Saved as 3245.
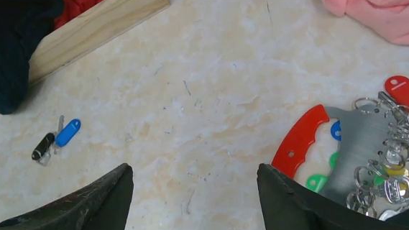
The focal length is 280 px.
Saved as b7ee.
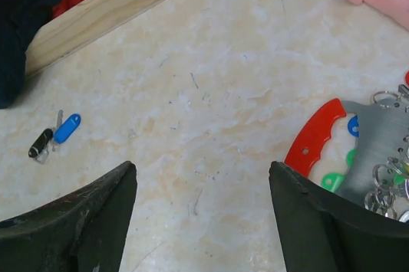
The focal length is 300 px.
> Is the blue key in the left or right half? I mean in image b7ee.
left
